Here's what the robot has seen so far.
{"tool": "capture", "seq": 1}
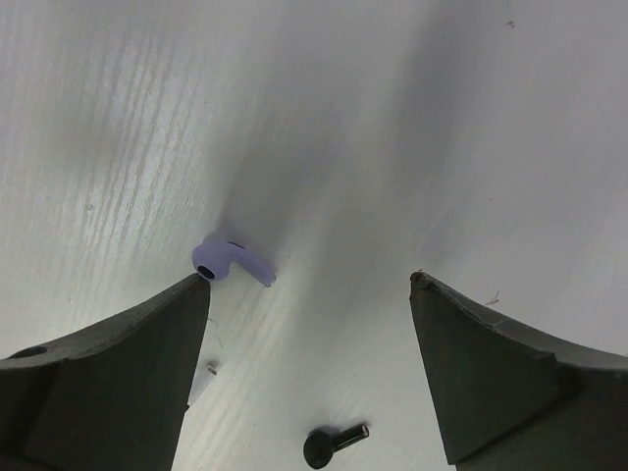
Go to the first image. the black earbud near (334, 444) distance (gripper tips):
3.6 in
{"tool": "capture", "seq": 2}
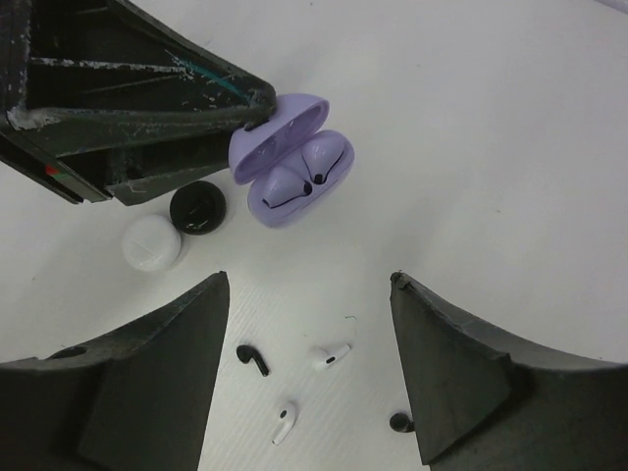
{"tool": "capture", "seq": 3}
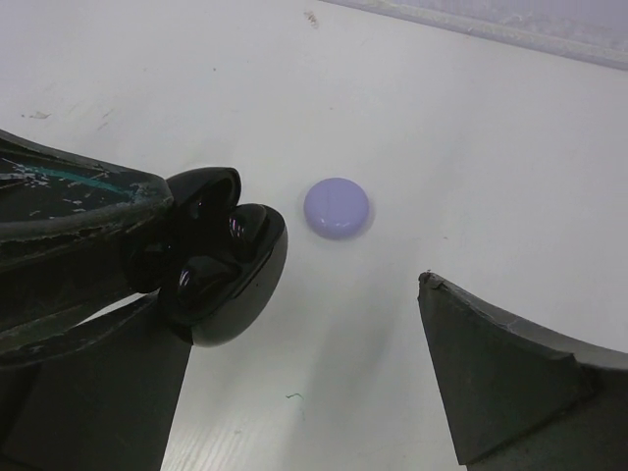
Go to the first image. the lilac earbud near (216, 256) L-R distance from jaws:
1.4 in to the left
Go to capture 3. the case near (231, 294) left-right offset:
0.8 in to the left
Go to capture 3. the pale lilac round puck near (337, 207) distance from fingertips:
5.4 in
